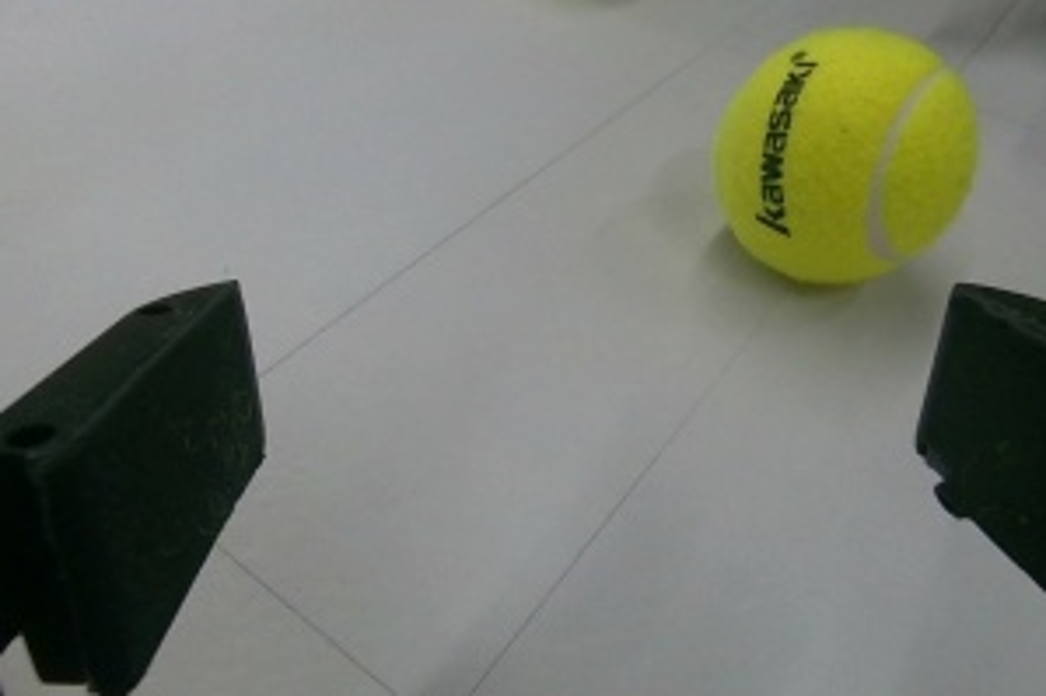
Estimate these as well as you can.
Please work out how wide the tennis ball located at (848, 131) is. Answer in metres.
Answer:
0.064 m.
